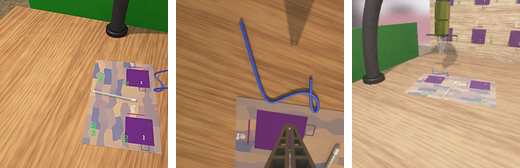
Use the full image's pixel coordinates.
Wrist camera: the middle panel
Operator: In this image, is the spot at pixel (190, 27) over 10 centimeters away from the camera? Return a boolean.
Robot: true
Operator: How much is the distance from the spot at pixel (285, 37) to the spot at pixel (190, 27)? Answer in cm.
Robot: Close to 12 centimeters.
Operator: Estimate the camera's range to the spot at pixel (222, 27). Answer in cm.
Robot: I'd say 19 centimeters.
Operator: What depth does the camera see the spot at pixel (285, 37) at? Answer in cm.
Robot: Close to 17 centimeters.
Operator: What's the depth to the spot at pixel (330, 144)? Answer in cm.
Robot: Around 21 centimeters.
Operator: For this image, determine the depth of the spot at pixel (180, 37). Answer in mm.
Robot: Roughly 202 millimeters.
